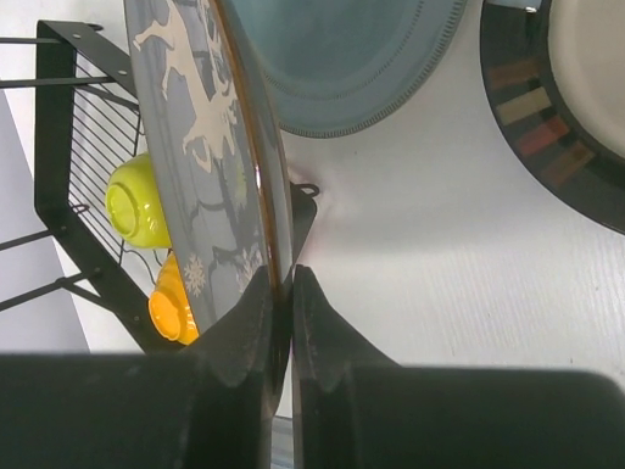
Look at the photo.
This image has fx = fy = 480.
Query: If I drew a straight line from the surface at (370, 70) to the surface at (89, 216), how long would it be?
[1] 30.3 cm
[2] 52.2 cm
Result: 2
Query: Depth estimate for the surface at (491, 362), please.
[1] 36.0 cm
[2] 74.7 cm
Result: 1
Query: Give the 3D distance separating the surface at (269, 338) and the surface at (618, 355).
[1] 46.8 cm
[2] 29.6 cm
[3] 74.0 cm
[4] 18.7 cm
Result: 2
